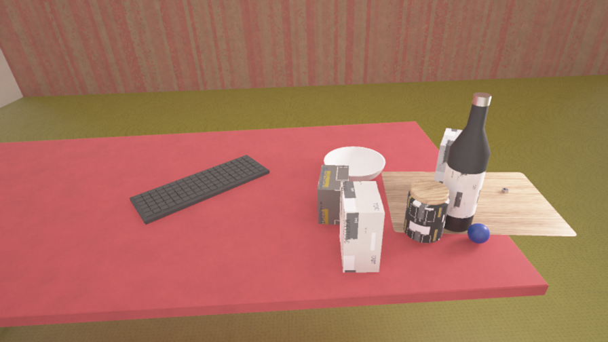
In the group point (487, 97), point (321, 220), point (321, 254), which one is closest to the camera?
point (487, 97)

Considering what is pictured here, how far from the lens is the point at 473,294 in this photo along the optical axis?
2.108 feet

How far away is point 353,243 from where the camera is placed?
643 millimetres

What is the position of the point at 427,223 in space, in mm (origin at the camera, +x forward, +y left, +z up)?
(710, -252, -108)

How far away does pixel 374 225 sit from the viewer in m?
0.620

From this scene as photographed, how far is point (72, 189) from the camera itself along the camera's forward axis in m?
0.985

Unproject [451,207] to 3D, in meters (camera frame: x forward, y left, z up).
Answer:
(0.747, -0.318, -0.080)

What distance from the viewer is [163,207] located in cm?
86.3

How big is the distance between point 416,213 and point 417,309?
2.660ft

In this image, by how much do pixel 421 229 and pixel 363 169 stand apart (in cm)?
32.3

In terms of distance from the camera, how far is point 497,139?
2.571m

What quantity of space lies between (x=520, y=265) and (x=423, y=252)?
182 millimetres

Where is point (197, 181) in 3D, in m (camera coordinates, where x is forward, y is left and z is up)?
(0.965, 0.295, -0.029)

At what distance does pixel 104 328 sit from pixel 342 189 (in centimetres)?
120.9

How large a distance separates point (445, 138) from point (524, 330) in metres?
0.919

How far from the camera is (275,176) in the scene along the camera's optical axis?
39.61 inches

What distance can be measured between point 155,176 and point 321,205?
1.793ft

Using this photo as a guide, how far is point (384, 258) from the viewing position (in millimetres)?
711

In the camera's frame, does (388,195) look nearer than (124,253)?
No

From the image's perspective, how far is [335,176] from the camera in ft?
2.637

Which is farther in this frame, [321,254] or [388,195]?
[388,195]

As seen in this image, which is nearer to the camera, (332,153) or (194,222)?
(194,222)

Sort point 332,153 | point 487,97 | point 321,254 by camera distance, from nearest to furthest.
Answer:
1. point 487,97
2. point 321,254
3. point 332,153
